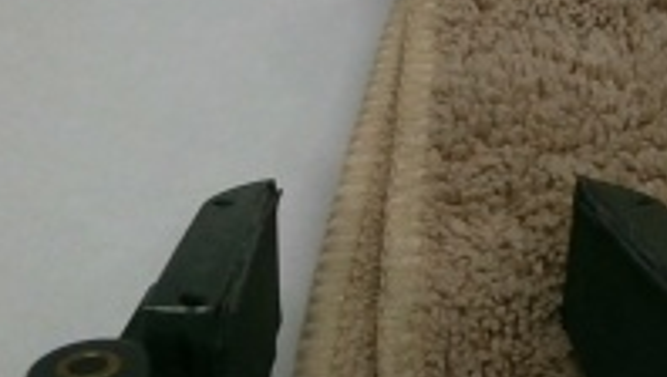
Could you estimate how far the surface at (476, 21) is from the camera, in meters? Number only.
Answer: 0.115
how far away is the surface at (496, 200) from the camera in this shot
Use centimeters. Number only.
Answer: 9.8
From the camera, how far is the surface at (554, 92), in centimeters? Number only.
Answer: 10.5
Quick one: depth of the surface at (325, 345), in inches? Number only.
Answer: 3.6
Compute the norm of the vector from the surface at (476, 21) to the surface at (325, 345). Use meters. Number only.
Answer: 0.057
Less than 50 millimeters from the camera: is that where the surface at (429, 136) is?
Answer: no
